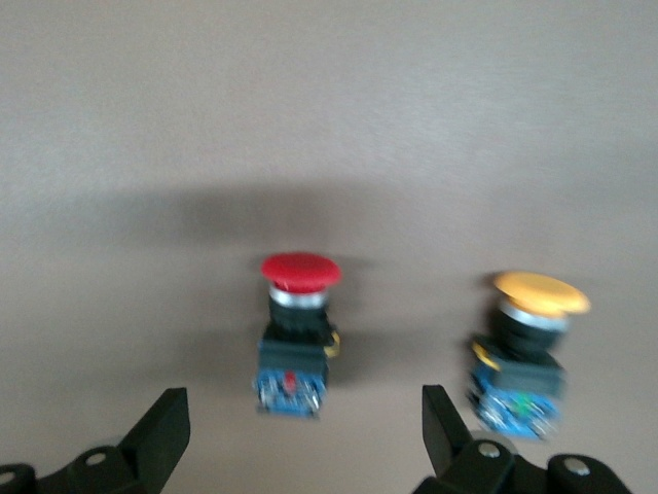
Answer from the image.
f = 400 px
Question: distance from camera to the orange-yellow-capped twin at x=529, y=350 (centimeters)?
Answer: 18.6 centimeters

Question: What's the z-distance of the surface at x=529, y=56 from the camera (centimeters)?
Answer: 18.3 centimeters

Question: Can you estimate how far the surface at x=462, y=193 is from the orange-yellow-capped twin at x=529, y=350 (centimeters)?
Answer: 8.1 centimeters

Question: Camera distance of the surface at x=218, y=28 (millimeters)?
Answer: 184 millimeters

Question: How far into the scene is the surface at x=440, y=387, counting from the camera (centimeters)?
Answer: 14.4 centimeters

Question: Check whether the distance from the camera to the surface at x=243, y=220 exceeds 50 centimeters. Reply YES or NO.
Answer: NO

